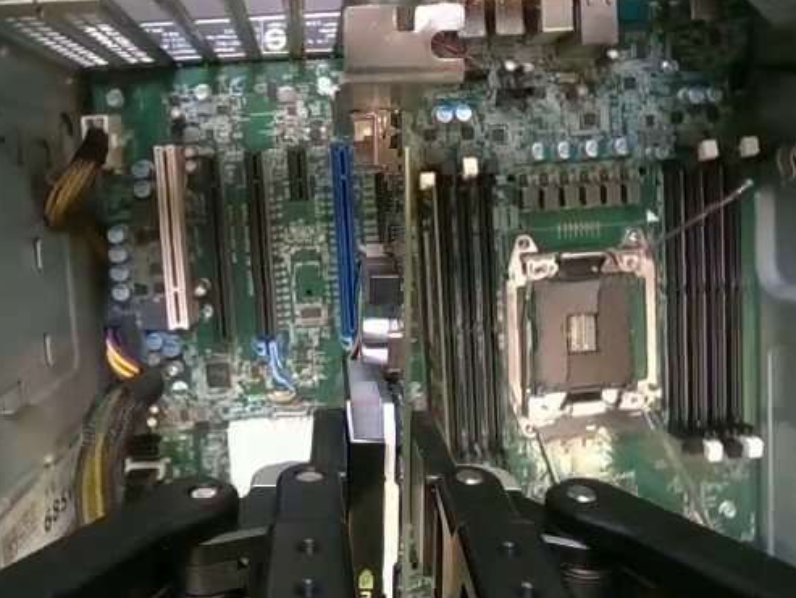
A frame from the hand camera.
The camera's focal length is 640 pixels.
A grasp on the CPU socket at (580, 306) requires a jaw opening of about 7.5 centimetres.
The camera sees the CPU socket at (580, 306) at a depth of 31.3 centimetres.
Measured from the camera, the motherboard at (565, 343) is 31.4 centimetres away.
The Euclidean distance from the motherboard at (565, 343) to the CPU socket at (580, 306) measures 2.0 centimetres.
